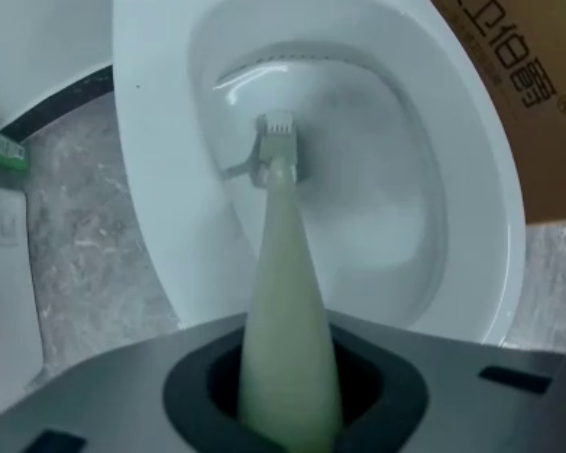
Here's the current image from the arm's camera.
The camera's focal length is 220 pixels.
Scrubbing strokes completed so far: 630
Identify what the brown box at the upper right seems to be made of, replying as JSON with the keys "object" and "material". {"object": "brown box", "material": "cardboard"}
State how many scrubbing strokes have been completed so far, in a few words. 630 strokes
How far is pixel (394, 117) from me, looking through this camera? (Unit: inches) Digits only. 11.0
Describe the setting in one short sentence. It looks like a bathroom with a grey, marble-patterned floor.
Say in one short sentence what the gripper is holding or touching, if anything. It seems to be holding a long, pale green tool that tapers to a narrow end with a small whitish head.
